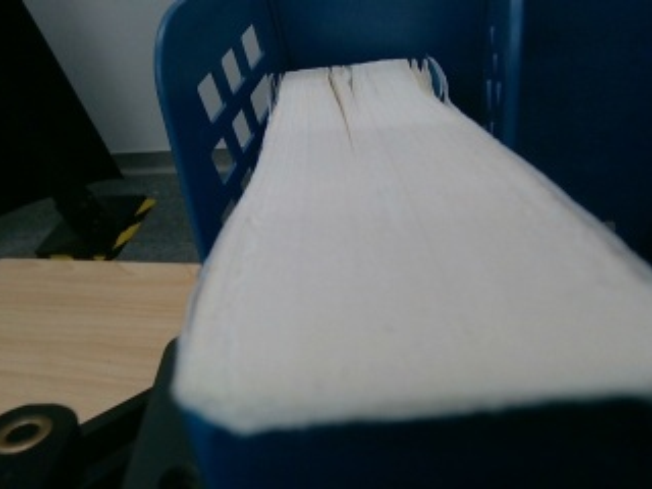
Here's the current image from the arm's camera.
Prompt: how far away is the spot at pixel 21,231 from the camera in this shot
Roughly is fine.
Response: Roughly 161 cm from the viewpoint.

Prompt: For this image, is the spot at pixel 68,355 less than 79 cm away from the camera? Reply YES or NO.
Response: YES

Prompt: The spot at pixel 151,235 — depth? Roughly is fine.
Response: 144 cm.

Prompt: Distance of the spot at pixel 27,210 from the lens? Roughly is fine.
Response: Somewhere near 169 cm.

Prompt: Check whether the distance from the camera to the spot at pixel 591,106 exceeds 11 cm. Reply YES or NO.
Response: YES

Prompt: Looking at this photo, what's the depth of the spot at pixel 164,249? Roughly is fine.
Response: Depth: 138 cm.

